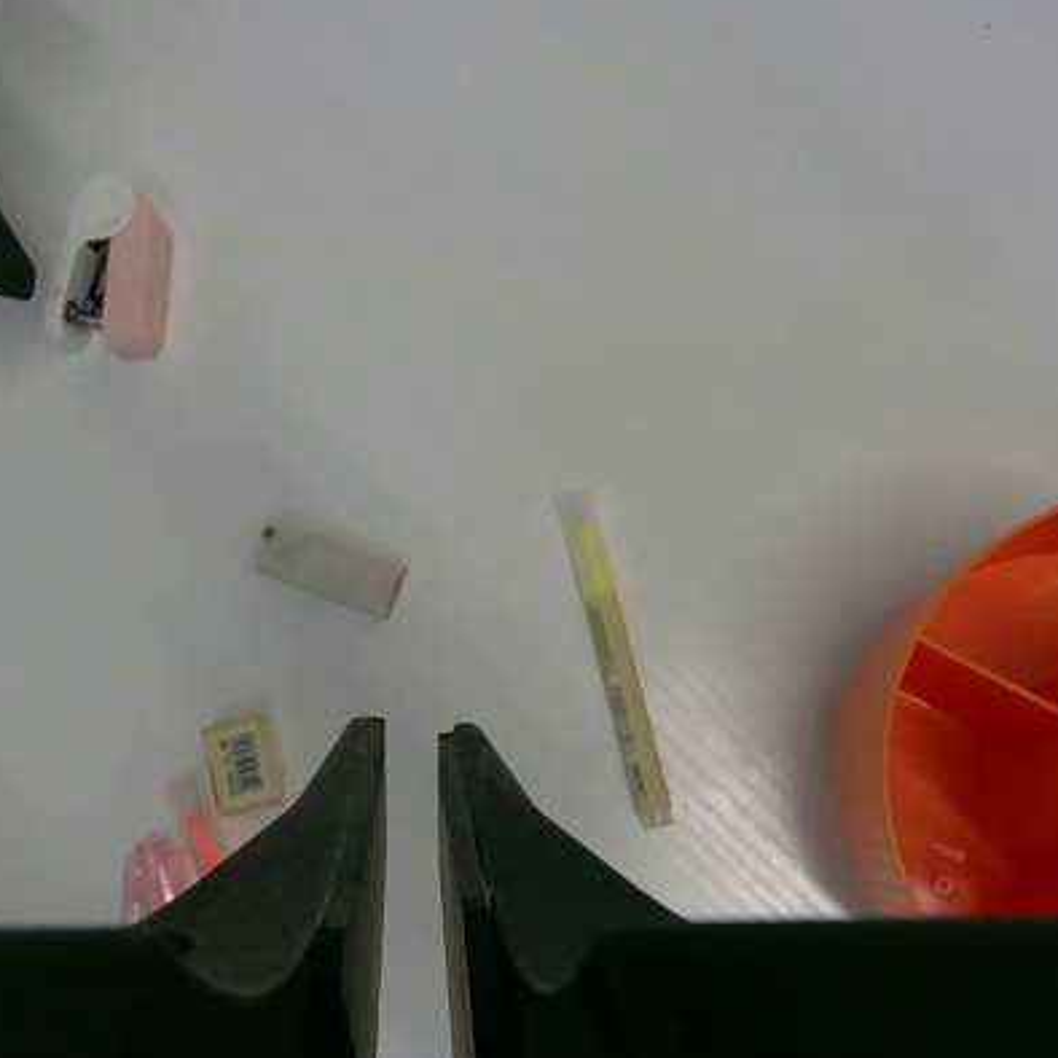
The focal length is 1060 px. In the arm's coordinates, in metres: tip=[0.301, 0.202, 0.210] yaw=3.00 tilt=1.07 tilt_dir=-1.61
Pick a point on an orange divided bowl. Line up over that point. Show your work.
Orange divided bowl: pixel (1021, 712)
Going straight down, the gripper lands at: (537, 783)
Gap right in the picture ≈ 0.132 m
Gap up in the picture ≈ 0.015 m
Picture right, in the arm's axes = (cos(yaw), sin(yaw)) = (cos(3.00), sin(3.00)) = (-0.990, 0.141)
Picture up, in the arm's axes = (-sin(yaw), cos(yaw)) = (-0.141, -0.990)
Move = gap right · picture right + gap up · picture up = 0.132 · (-0.990, 0.141) + 0.015 · (-0.141, -0.990) = (-0.133, 0.004) m
Target = tip + move = (0.301, 0.202) + (-0.133, 0.004) = (0.168, 0.206) m
Distance to move = √((-0.133)² + 0.004²) = 0.133 m
Already lined up (within 0.02 m)? 0.133 ≥ 0.02, so no
